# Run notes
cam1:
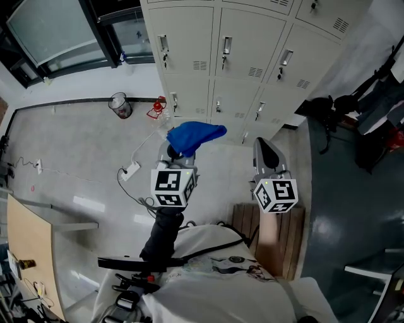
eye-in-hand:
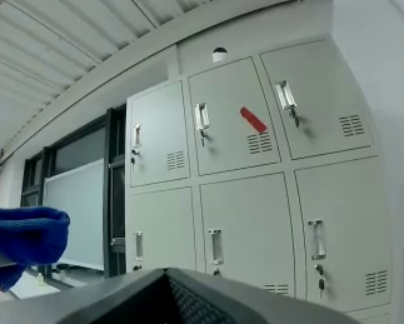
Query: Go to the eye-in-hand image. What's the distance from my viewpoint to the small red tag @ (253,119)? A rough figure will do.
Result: 0.6 m
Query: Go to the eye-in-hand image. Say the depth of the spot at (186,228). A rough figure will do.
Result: 0.6 m
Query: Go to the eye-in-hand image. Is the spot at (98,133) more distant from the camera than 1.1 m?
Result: Yes
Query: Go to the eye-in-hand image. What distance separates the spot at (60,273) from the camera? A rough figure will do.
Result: 2.0 m
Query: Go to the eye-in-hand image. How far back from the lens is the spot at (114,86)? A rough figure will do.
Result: 1.7 m
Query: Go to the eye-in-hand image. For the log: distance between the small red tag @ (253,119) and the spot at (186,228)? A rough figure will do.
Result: 0.4 m
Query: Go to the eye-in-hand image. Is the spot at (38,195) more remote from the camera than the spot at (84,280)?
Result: Yes
